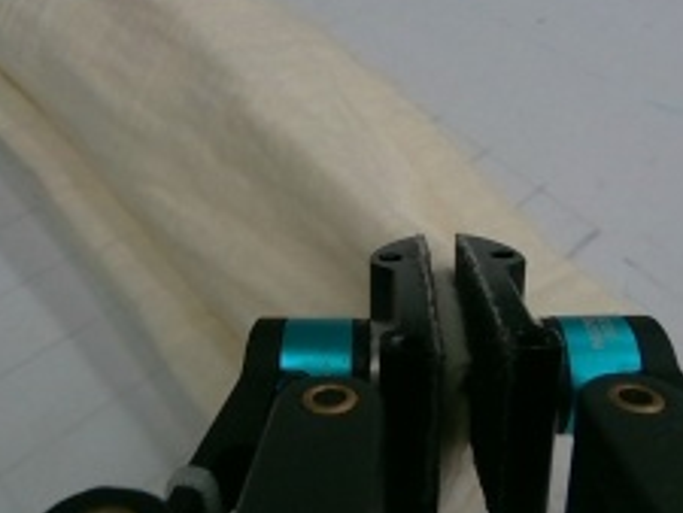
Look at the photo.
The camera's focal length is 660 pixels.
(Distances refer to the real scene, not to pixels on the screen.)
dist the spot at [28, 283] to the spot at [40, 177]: 3 cm.
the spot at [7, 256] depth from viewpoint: 16 cm.
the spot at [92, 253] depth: 16 cm.
